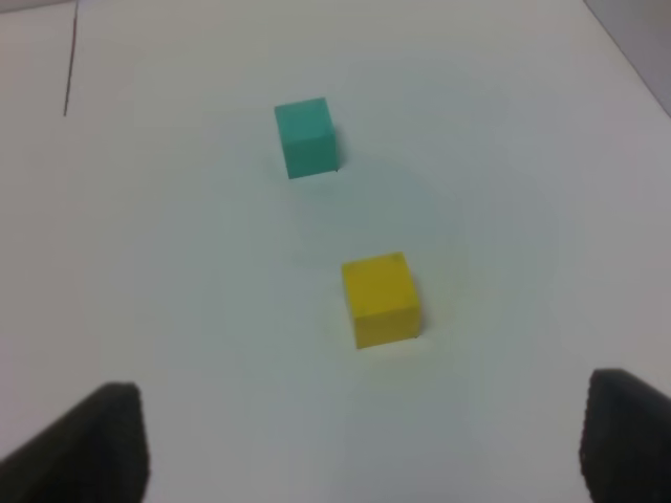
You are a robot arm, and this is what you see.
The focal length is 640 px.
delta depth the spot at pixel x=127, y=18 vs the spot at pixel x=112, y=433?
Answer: 540 millimeters
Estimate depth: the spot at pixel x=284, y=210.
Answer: 472 millimeters
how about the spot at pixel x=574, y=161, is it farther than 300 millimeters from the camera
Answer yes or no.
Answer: Yes
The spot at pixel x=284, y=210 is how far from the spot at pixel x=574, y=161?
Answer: 223 millimeters
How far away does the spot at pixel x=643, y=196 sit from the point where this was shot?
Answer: 465 millimeters
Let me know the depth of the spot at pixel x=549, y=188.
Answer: 474 millimeters
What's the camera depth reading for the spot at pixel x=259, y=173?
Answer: 498 millimeters
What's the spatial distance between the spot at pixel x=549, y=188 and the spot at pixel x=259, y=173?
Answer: 219 millimeters
